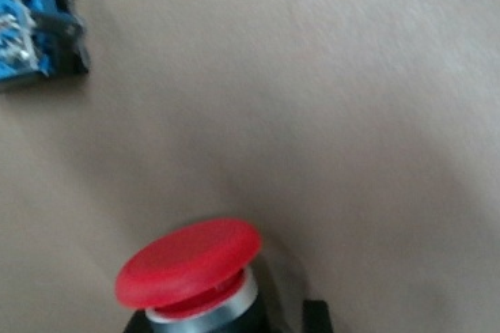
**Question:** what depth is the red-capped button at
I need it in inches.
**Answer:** Looks like 5.0 in.

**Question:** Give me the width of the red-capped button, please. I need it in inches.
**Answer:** 1.5 in, roughly.

